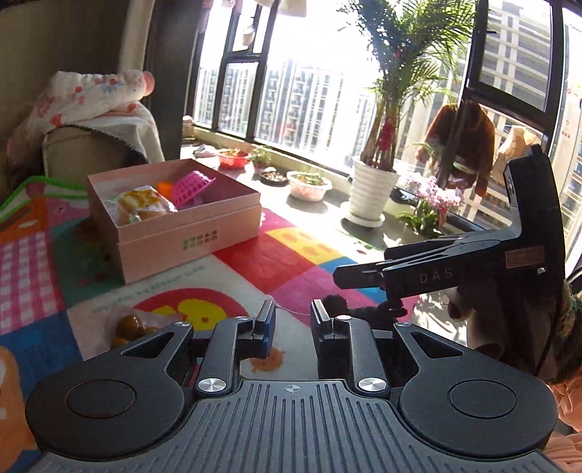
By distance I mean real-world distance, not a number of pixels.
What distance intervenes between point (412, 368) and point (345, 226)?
1754mm

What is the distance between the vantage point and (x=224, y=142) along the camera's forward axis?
9.614 ft

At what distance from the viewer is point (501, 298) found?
0.467ft

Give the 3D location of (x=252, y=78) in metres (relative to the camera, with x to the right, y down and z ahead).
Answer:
(-0.426, -1.772, 2.582)

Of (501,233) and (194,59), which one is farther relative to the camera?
(194,59)

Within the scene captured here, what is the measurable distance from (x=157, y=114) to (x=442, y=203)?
1515 mm

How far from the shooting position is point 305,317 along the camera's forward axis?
26.8 centimetres

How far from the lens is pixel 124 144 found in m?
0.447

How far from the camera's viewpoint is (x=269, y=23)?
2162mm

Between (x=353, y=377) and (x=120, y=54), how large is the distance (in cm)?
99.4

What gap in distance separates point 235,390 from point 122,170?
426mm

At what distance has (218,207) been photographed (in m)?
0.316

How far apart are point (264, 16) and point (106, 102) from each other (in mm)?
2668

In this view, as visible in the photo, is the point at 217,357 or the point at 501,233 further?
the point at 501,233

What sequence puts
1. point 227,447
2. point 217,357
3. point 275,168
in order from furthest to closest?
point 275,168
point 217,357
point 227,447

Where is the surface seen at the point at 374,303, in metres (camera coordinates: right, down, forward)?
(0.099, 0.077, 0.312)

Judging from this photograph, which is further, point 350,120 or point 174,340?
point 350,120

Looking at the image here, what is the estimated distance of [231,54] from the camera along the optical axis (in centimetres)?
260.3

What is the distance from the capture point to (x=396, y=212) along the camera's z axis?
1941 millimetres

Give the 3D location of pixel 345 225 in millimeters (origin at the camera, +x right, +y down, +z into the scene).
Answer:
(356, -96, 1796)

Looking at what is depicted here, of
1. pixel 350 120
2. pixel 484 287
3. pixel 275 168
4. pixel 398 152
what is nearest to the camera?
pixel 484 287

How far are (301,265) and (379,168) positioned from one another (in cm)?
149.6

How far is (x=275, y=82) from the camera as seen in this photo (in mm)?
2467
